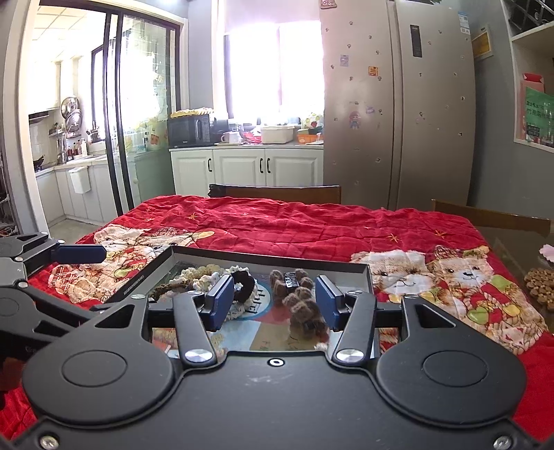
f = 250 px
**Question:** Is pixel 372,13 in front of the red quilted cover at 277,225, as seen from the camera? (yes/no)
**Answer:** No

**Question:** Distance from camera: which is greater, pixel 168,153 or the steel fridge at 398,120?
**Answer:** Pixel 168,153

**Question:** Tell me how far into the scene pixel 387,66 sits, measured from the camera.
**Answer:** 111.4 centimeters

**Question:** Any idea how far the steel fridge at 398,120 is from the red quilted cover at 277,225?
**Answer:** 107.2 centimeters

